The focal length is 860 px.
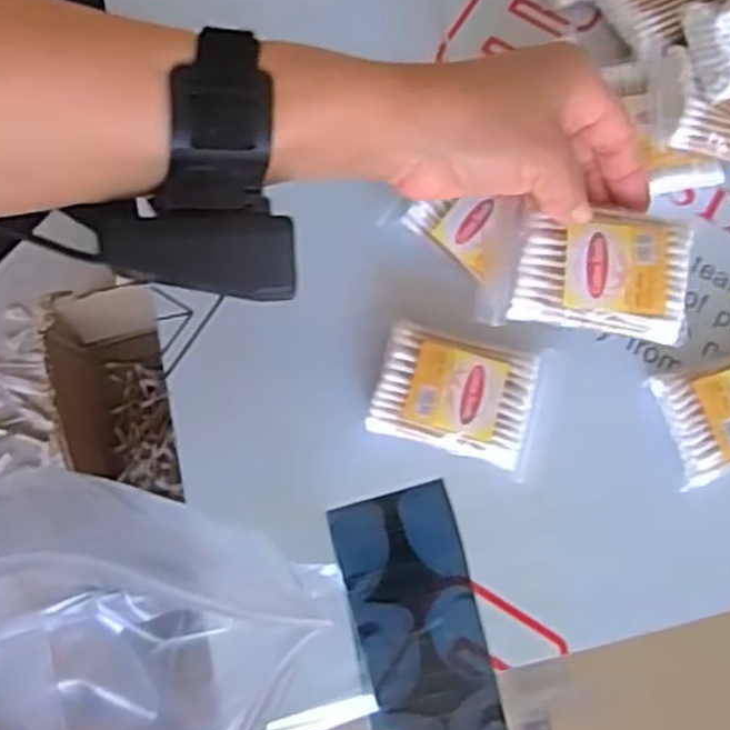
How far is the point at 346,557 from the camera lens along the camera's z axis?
421mm

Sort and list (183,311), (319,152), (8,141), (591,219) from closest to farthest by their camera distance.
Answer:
(8,141)
(319,152)
(591,219)
(183,311)

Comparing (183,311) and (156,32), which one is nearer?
(156,32)

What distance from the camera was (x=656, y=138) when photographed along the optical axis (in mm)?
425

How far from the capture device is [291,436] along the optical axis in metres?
0.436

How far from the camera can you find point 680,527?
42.1 cm

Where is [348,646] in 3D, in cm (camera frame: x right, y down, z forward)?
(-0.7, 12.6, 40.2)

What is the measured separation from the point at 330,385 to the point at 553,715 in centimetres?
18.5

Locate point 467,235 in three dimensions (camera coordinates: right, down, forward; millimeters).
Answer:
(52, -66, 429)

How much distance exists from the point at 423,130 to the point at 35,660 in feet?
0.860

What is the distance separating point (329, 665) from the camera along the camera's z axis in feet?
1.308

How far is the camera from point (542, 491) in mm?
427

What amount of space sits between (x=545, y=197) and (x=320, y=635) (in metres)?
0.219

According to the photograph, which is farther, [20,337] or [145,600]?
[20,337]

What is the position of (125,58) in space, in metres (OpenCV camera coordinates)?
(-0.080, -0.103, 0.282)

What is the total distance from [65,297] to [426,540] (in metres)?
0.468

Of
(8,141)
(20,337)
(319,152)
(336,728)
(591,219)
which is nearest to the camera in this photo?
(8,141)

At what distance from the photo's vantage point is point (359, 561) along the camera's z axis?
1.379 feet

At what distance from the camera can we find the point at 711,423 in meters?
0.406

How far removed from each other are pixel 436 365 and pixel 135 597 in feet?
0.556

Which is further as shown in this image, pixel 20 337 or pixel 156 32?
pixel 20 337

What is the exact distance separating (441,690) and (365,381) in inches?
5.83

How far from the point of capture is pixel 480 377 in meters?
0.416
